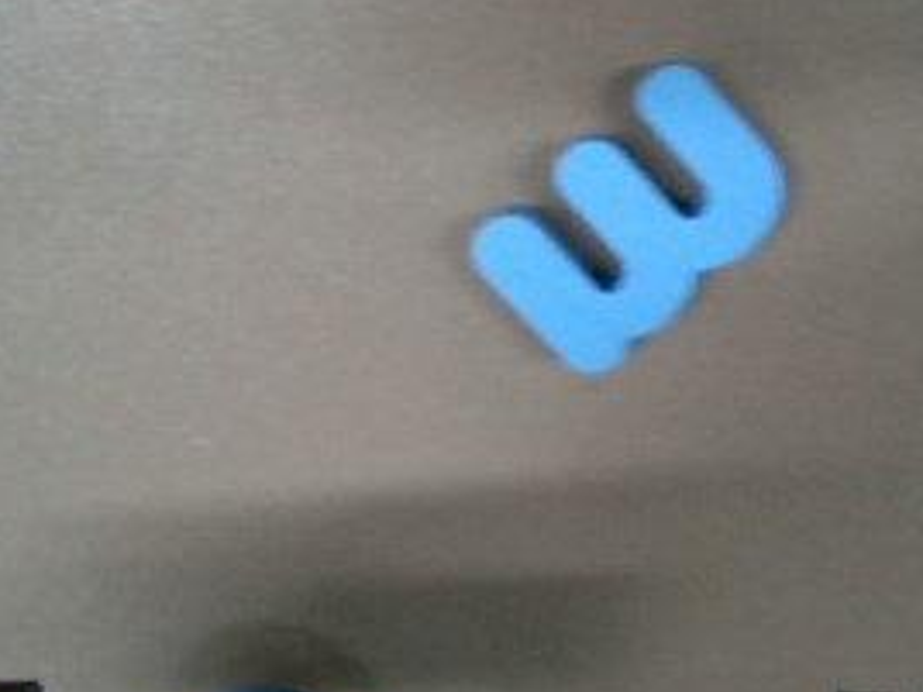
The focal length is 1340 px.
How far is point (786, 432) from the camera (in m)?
0.179
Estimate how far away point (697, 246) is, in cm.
16.7
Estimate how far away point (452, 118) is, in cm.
17.3
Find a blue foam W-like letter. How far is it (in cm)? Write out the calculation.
Position in the image: (662, 239)
Edges: (524, 323), (745, 121)
Span in pixels = √((745 - 524)² + (323 - 121)²) = 299 px
True span ≈ 3.7 cm
Depth = focal length × true span / span in pixels = 1340 × 3.7 / 299 = 16.6 cm
